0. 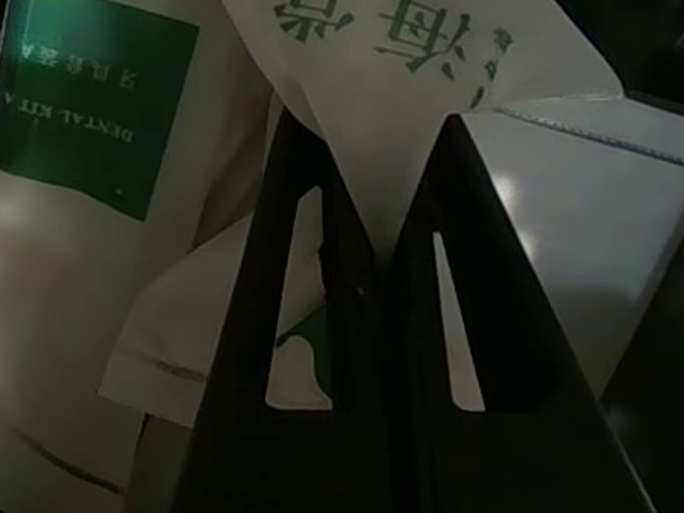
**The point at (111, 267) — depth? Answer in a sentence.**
Measured from the camera, the point at (111, 267) is 14.2 cm away.

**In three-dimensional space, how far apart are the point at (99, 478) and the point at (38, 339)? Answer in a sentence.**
The 3D distance between the point at (99, 478) and the point at (38, 339) comes to 2.6 cm.

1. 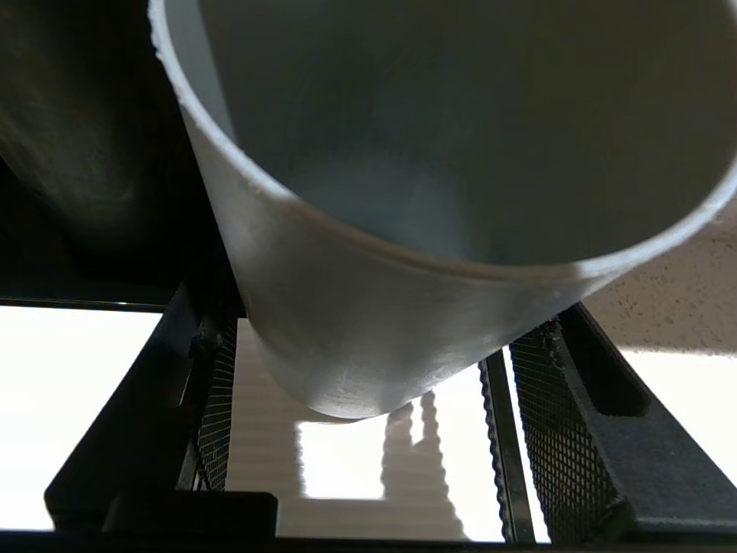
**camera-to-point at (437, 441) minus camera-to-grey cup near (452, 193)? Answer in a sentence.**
In this image, the point at (437, 441) is behind the grey cup near (452, 193) by roughly 3.8 cm.

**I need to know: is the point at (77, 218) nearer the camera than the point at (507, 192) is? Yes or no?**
No

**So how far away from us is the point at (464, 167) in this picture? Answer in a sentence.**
The point at (464, 167) appears at a camera distance of 12.3 cm.

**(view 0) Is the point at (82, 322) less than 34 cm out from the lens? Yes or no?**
Yes

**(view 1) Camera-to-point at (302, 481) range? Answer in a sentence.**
The estimated depth of the point at (302, 481) from the camera is 15.3 cm.

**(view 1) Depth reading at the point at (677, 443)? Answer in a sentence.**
The camera is separated from the point at (677, 443) by 8.1 cm.

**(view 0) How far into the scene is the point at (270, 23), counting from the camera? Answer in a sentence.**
The camera is separated from the point at (270, 23) by 11.5 cm.

